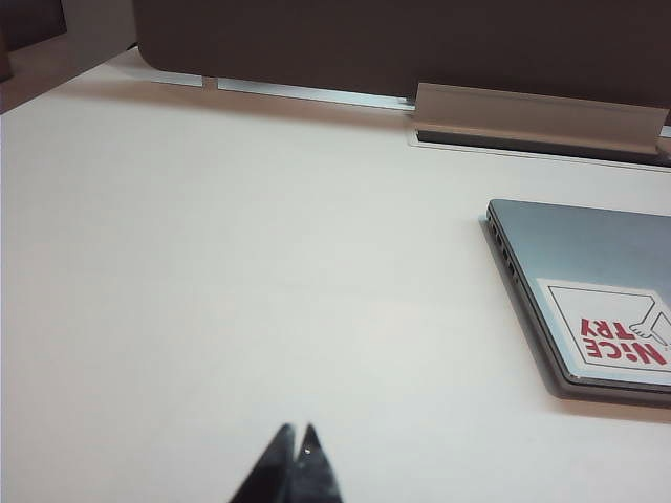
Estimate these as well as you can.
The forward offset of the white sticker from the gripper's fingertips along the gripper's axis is 0.19 m.
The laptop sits 0.35 m from the gripper's fingertips.
